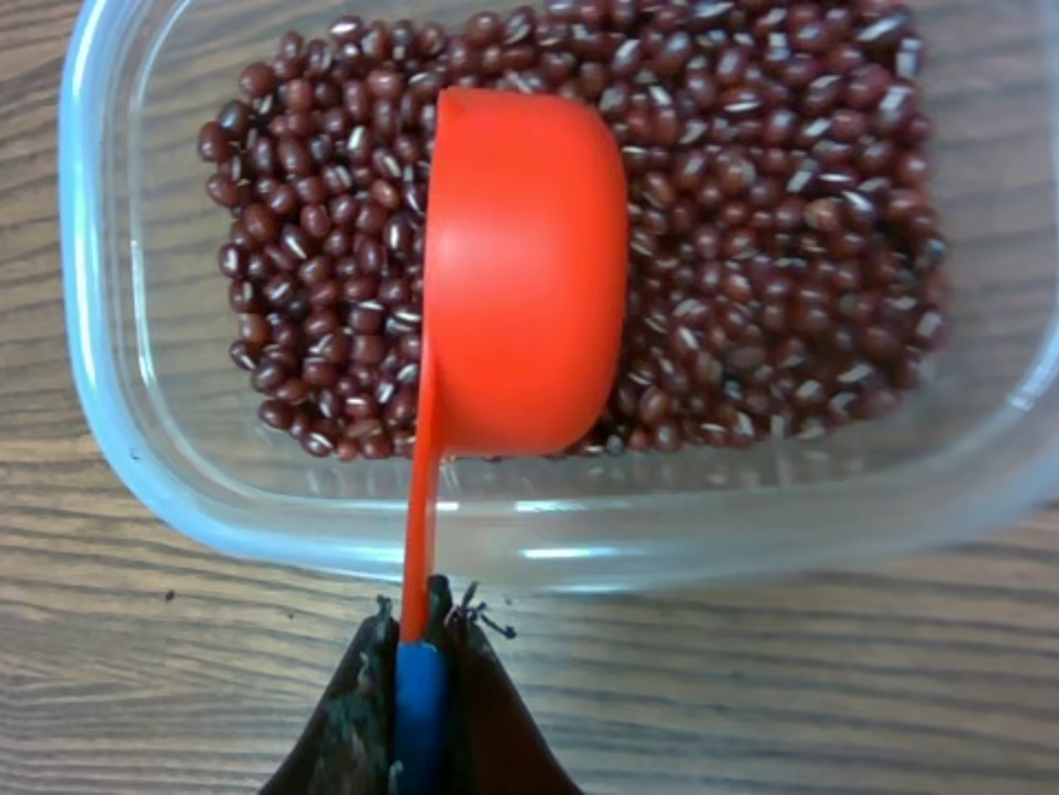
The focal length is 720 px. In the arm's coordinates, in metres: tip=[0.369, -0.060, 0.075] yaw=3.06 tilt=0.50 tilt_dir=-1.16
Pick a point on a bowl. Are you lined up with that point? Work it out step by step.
Bowl: at (1038, 76)
Going straight down, the gripper lands at: (528, 538)
Error right in the picture ~ 0.106 m
Error up in the picture ~ 0.103 m
Picture right, in the arm's axes = (cos(yaw), sin(yaw)) = (cos(3.06), sin(3.06)) = (-0.997, 0.082)
Picture up, in the arm's axes = (-sin(yaw), cos(yaw)) = (-0.082, -0.997)
Move = error right * picture right + error up * picture up = 0.106 * (-0.997, 0.082) + 0.103 * (-0.082, -0.997) = (-0.114, -0.094) m
Goal = tip + move = (0.369, -0.060) + (-0.114, -0.094) = (0.255, -0.154) m
Length of the move = sqrt((-0.114)**2 + (-0.094)**2) = 0.148 m
Lined up (within 0.02 m)? 0.148 >= 0.02, so no
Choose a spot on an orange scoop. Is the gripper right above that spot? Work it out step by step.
Orange scoop: at (528, 213)
Going straight down, the gripper lands at: (528, 538)
Error right in the picture ~ 0.010 m
Error up in the picture ~ 0.061 m
Picture right, in the arm's axes = (cos(yaw), sin(yaw)) = (cos(3.06), sin(3.06)) = (-0.997, 0.082)
Picture up, in the arm's axes = (-sin(yaw), cos(yaw)) = (-0.082, -0.997)
Move = error right * picture right + error up * picture up = 0.010 * (-0.997, 0.082) + 0.061 * (-0.082, -0.997) = (-0.015, -0.060) m
Goal = tip + move = (0.369, -0.060) + (-0.015, -0.060) = (0.354, -0.120) m
Length of the move = sqrt((-0.015)**2 + (-0.060)**2) = 0.062 m
Lined up (within 0.02 m)? 0.062 >= 0.02, so no
